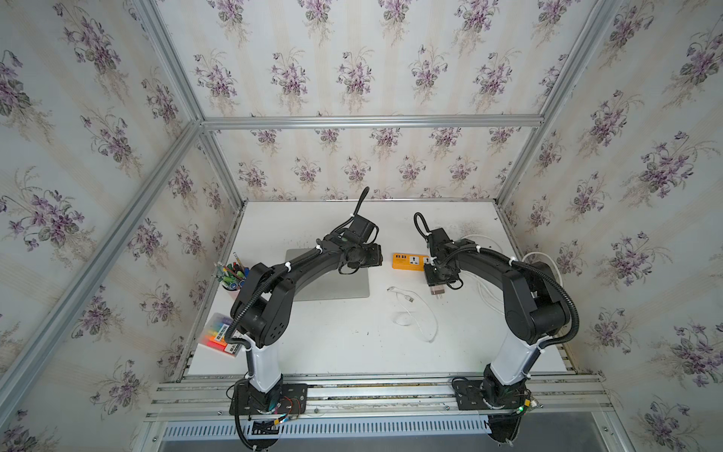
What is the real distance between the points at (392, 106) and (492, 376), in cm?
86.1
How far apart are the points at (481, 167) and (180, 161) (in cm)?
109.1
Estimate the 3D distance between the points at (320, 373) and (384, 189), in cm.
76.6
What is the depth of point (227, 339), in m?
0.437
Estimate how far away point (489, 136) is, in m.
1.044
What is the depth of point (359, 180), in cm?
118.8
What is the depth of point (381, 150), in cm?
108.7
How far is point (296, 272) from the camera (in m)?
0.529
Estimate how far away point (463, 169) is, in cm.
116.5
